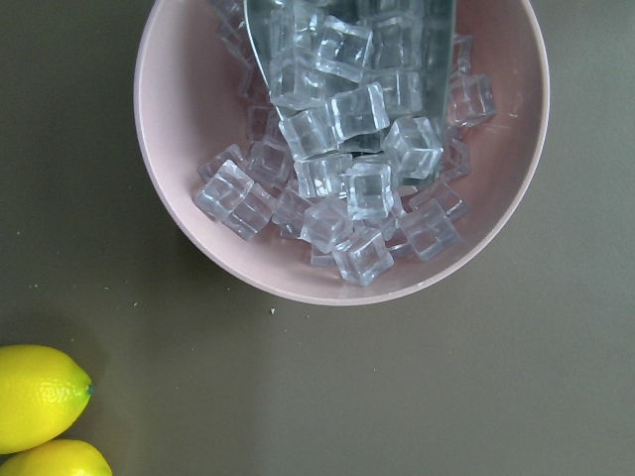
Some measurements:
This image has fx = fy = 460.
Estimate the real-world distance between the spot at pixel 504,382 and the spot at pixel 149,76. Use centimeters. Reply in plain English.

Taking depth into account, the spot at pixel 504,382 and the spot at pixel 149,76 are 30.5 centimeters apart.

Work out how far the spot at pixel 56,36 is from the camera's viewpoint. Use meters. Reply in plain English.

The spot at pixel 56,36 sits 0.318 meters from the camera.

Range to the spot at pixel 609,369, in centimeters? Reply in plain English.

The spot at pixel 609,369 lies at roughly 33.0 centimeters from the camera.

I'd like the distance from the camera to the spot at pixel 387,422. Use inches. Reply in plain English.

The spot at pixel 387,422 has a depth from the camera of 13.3 inches.

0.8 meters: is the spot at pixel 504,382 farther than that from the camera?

nope

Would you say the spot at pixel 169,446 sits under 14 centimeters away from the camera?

nope

